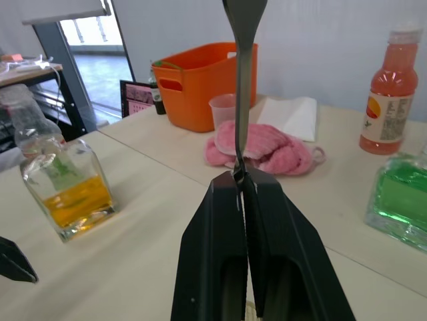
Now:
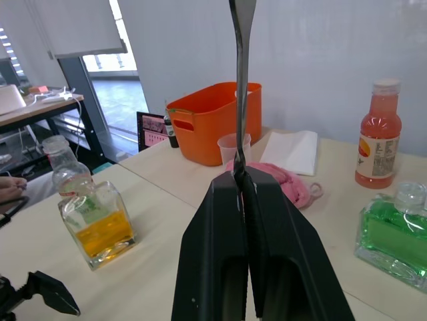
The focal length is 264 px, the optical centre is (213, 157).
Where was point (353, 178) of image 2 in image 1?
[357, 145]
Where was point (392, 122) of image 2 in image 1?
[408, 77]
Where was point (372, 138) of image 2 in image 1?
[384, 95]
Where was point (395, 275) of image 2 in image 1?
[409, 243]
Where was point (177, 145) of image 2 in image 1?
[163, 111]
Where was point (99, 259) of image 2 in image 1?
[73, 230]
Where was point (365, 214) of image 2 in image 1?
[382, 175]
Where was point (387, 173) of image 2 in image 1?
[397, 137]
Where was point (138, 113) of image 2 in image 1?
[121, 81]
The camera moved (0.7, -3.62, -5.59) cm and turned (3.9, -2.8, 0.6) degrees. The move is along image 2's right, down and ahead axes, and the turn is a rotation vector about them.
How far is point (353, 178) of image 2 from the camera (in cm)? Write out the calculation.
In image 1: (357, 145)
Lens distortion: small
Without the rotation = (357, 145) rotated by (-3.9, 2.8, -0.6) degrees = (374, 161)
Parallax in x = 374 − 353 = 21 px
Pixels from centre = 374 − 213 = 161 px
Depth = (focal length × move right − pixels from centre × move ahead) ÷ parallax = (264 × 0.7 − 161 × (-5.59)) ÷ 21 = (184.8 − (-899.99)) ÷ 21 = 1084.79 ÷ 21 = 51.7 cm
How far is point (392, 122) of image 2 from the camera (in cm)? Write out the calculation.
In image 1: (408, 77)
Lens distortion: small
Without the rotation = (408, 77) rotated by (-3.9, 2.8, -0.6) degrees = (424, 91)
Parallax in x = 424 − 392 = 32 px
Pixels from centre = 424 − 213 = 211 px
Depth = (focal length × move right − pixels from centre × move ahead) ÷ parallax = (264 × 0.7 − 211 × (-5.59)) ÷ 32 = (184.8 − (-1179.49)) ÷ 32 = 1364.29 ÷ 32 = 42.6 cm
